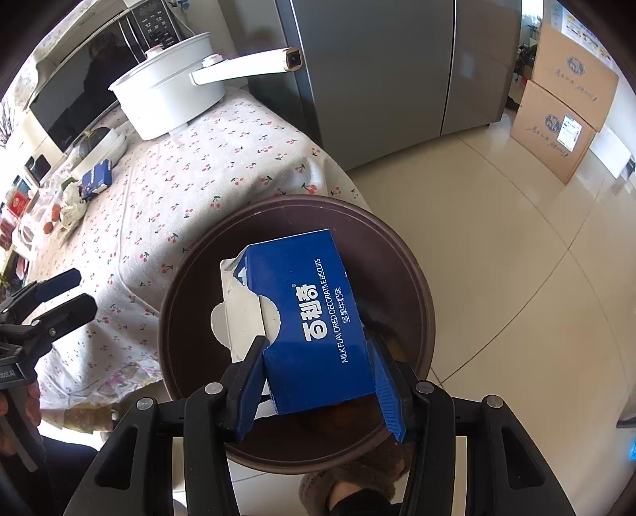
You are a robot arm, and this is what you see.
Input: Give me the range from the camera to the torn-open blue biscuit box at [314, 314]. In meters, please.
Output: Roughly 0.111 m.
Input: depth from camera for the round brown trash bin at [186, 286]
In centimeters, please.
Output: Roughly 23.6 cm.
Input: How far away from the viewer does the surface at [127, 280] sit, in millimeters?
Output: Roughly 208 mm.
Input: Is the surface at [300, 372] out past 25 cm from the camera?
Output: No.
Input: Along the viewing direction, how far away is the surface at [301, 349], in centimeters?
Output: Roughly 10.5 cm.
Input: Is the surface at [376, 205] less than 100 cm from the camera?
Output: Yes.
